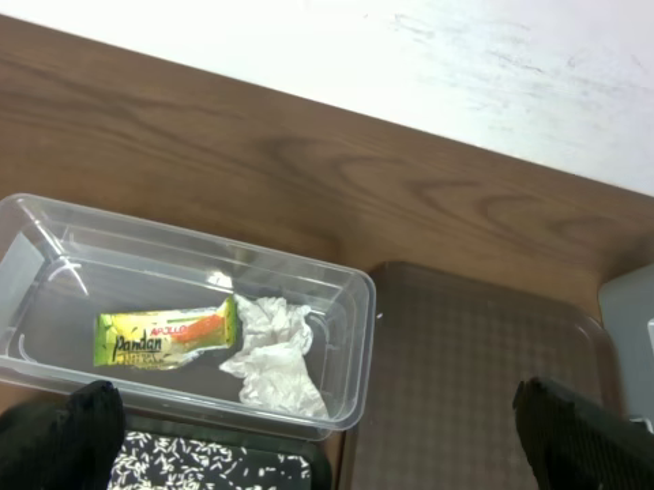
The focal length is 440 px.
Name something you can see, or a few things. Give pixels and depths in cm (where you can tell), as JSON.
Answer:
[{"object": "crumpled napkin", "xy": [271, 357], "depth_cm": 39.9}, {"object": "yellow-green wrapper", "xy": [166, 338], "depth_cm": 41.3}, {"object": "clear tub", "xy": [0, 272]}]

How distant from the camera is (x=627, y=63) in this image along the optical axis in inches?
19.81

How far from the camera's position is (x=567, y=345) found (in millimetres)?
521

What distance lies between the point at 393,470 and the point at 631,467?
397mm

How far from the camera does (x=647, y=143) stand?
0.59 meters

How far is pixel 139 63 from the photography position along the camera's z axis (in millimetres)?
586

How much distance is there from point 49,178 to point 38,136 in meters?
0.06

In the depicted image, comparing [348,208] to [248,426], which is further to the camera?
[348,208]

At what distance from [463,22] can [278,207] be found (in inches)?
11.55

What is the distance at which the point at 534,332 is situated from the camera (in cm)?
51.9

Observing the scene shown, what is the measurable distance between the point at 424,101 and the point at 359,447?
43.2 cm

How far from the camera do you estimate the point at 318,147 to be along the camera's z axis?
583 mm

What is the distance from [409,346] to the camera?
1.570 feet

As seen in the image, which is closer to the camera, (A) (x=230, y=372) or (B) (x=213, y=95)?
(A) (x=230, y=372)

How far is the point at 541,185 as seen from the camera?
63.7 cm

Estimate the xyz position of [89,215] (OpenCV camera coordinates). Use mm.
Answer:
(-200, -25, 365)

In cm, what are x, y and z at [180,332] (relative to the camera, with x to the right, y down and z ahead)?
(-14.0, 8.4, 41.7)

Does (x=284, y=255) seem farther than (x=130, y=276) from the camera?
No
